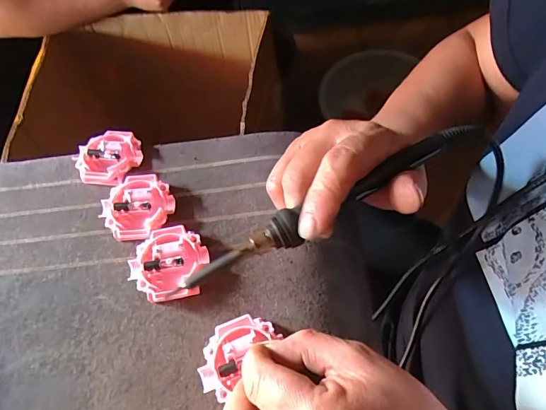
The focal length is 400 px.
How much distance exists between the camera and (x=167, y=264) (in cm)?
28.0

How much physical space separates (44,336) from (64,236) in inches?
2.98

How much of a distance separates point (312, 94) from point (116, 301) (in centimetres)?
96.3

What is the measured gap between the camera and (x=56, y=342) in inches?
10.78

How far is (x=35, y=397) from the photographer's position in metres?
0.26

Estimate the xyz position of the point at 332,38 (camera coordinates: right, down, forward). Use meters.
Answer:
(0.192, -0.542, 1.292)

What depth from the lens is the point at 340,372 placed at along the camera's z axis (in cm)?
21.0

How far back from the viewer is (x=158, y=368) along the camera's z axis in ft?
0.86

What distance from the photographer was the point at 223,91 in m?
0.83

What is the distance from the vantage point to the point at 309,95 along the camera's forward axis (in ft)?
3.72

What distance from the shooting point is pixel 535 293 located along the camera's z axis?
0.25 meters

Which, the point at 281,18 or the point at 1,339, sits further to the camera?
the point at 281,18

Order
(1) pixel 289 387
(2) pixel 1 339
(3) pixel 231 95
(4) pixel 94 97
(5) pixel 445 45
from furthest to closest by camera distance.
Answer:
1. (3) pixel 231 95
2. (4) pixel 94 97
3. (5) pixel 445 45
4. (2) pixel 1 339
5. (1) pixel 289 387

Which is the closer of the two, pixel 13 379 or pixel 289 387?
pixel 289 387

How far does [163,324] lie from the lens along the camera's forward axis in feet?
0.90

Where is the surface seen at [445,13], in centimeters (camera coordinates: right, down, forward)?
(55.7, -61.9, 128.4)

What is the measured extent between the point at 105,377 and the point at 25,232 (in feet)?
0.45

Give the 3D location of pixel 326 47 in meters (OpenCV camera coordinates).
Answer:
(0.179, -0.529, 1.328)

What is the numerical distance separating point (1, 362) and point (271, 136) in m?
0.26

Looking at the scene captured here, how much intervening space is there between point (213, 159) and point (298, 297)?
134mm

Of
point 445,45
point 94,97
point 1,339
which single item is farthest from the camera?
point 94,97

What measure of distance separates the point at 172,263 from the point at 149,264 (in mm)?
16
